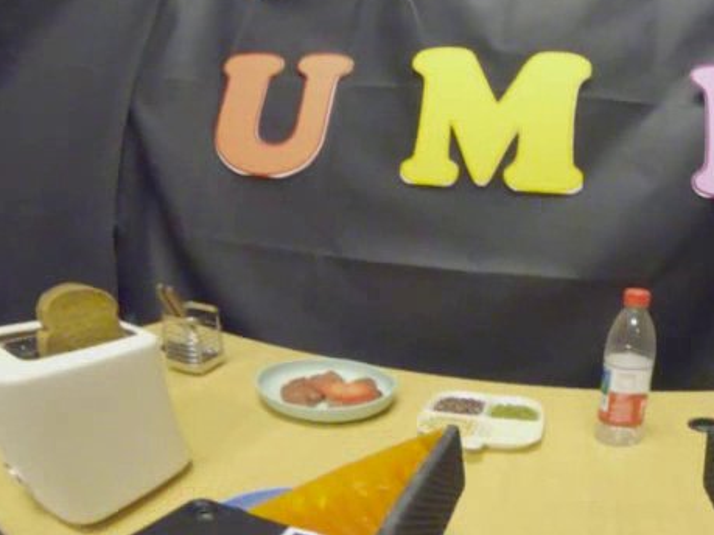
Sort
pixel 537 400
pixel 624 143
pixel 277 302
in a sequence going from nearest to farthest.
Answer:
pixel 537 400 < pixel 624 143 < pixel 277 302

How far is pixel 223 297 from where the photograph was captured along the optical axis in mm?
1114

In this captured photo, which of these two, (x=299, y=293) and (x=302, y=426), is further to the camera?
(x=299, y=293)

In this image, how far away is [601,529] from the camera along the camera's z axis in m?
0.380

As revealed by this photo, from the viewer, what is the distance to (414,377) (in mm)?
841

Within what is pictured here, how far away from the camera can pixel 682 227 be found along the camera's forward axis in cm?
76.5

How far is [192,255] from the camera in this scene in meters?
1.125

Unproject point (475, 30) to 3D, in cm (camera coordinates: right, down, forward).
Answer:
(19.8, -54.2, 88.8)

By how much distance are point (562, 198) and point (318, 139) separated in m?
0.521

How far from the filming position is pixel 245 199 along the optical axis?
1.083 m

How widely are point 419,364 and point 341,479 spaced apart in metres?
0.883

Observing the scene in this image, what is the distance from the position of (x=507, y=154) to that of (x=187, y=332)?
26.95 inches

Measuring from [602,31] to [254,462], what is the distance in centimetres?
101.6

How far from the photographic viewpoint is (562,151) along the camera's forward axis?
0.847m

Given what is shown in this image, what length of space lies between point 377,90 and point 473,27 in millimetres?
245

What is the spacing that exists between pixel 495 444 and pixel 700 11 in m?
0.982

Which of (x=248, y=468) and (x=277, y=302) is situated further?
(x=277, y=302)

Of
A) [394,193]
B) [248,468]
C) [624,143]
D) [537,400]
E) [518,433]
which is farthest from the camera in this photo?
[394,193]

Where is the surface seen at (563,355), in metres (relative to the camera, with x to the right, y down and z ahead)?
(0.377, 0.197, 0.878)

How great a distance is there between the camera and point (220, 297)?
111.8cm

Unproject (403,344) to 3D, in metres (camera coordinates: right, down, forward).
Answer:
(0.085, 0.171, 0.987)

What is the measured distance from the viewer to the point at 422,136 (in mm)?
945
